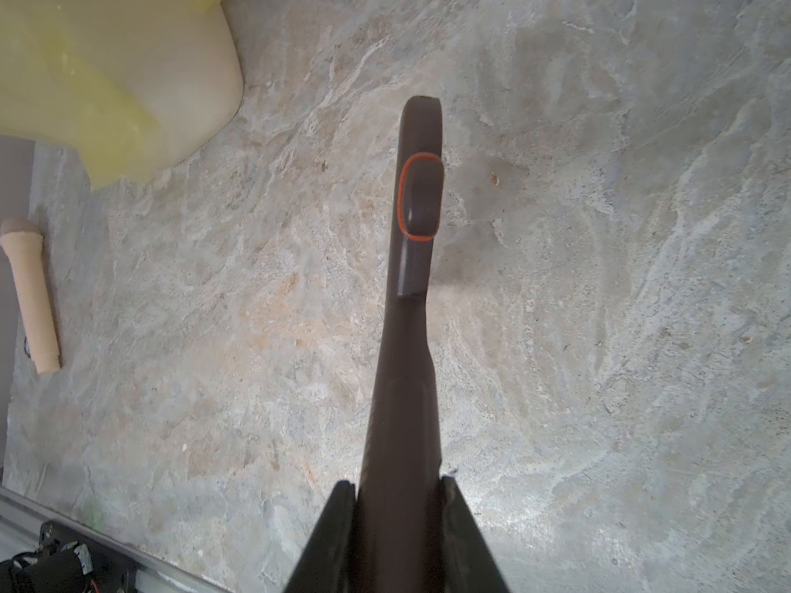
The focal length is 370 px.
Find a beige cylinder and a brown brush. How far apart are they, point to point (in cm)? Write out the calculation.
Beige cylinder: pixel (30, 296), depth: about 56.6 cm
Brown brush: pixel (416, 201), depth: about 13.2 cm
Difference across the image: about 55.9 cm
Depth difference = 56.6 - 13.2 = 43.4 cm
Straight-line distance = sqrt(difference across the image^2 + depth difference^2) = sqrt(55.9^2 + 43.4^2) = 70.8 cm
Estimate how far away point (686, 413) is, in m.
0.252
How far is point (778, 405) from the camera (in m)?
0.233
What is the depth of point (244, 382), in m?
0.409
